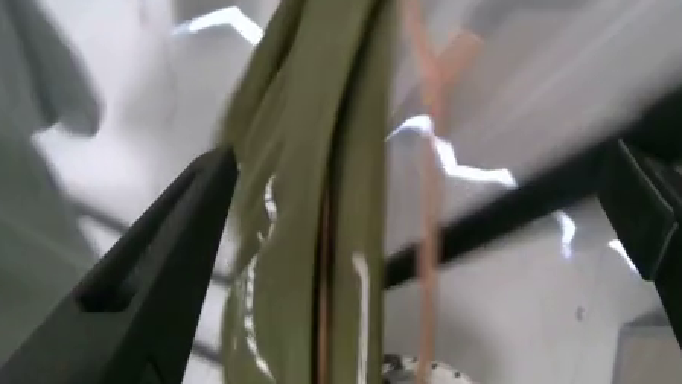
Find the depth of the spot at (658,75). No need to be exact. Spell it out.
Answer:
thirty inches
From where this photo was taken, how far away is the spot at (203,87)? No need to be exact. Spell it out.
Answer:
fifty inches
whether the spot at (658,361) is farther from the viewer than the spot at (662,51)
True or false?
Answer:
true
What's the depth of the spot at (79,160) in this frame? No need to be exact. Spell it out.
Answer:
forty-five inches
Less than 100 inches between the lens and the spot at (592,357)? True or false?
Answer:
true
